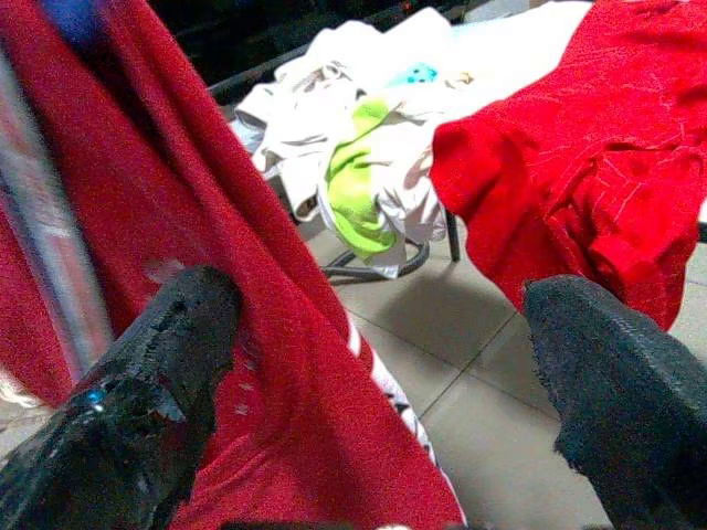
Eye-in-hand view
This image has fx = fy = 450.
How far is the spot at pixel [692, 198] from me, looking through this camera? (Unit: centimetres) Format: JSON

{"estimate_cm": 29.2}

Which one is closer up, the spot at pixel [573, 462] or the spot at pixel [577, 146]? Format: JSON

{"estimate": "spot at pixel [573, 462]"}

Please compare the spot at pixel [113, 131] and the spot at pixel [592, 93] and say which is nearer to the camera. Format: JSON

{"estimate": "spot at pixel [113, 131]"}

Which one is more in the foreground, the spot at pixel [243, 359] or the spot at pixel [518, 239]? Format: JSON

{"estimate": "spot at pixel [243, 359]"}

